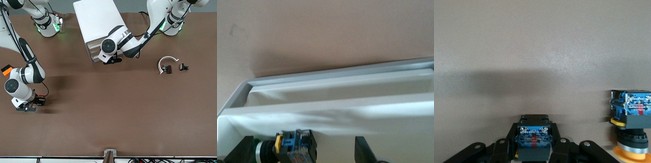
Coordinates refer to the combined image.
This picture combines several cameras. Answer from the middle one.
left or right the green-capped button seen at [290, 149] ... Left
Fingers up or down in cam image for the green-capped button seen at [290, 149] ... Down
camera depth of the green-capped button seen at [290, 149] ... 7 in
